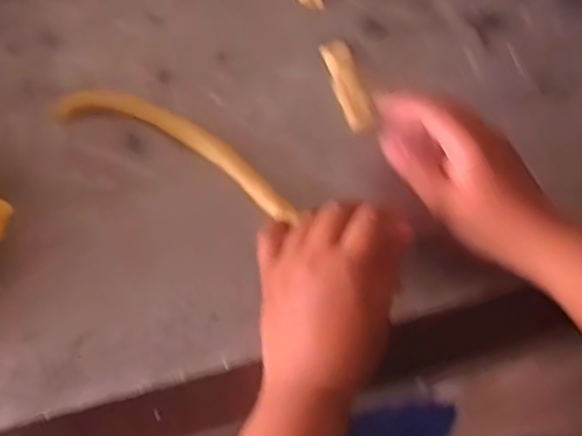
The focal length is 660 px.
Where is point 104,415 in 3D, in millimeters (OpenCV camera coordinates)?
(-129, 134, 461)

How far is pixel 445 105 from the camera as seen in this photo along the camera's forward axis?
1.537ft

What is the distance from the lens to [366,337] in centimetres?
43.5

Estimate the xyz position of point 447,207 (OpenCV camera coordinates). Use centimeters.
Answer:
(10.8, -0.9, 46.5)

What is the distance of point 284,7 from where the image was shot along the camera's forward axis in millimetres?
598

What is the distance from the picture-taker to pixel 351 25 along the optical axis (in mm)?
593

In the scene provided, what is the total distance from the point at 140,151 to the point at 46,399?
0.201m

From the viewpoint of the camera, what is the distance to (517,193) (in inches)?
17.46

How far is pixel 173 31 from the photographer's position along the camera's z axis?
58.6 cm

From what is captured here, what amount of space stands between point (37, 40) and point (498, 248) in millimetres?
431

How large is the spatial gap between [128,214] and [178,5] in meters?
0.211

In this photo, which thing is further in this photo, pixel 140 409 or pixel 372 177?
pixel 372 177

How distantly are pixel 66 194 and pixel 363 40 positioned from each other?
0.290 meters

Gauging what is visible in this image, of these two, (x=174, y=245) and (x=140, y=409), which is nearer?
(x=140, y=409)

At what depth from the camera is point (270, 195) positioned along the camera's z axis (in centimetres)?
51.9

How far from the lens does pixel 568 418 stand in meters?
0.555

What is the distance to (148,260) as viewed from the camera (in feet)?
1.672

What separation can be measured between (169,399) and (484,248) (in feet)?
0.790

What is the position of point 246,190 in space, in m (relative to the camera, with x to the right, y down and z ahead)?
(-0.036, -0.024, 0.524)

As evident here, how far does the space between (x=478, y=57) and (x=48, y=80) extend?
0.384m
